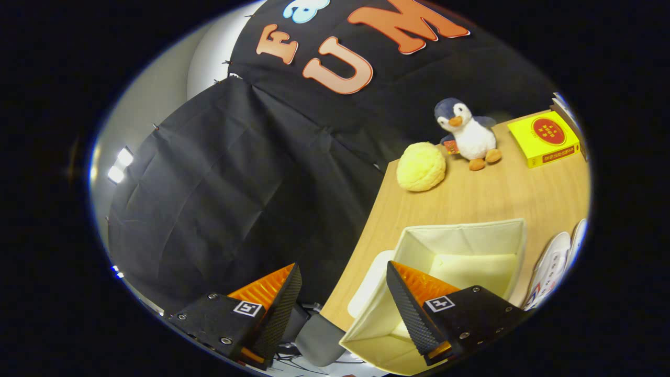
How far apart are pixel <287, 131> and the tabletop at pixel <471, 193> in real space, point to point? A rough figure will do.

About 90 cm

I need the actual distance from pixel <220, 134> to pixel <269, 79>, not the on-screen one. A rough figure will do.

About 45 cm

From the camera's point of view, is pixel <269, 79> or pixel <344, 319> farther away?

Pixel <269, 79>

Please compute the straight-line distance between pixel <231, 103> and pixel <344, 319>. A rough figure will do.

About 128 cm

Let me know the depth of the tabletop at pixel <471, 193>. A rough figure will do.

About 35 cm

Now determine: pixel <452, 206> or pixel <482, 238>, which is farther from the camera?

Pixel <452, 206>

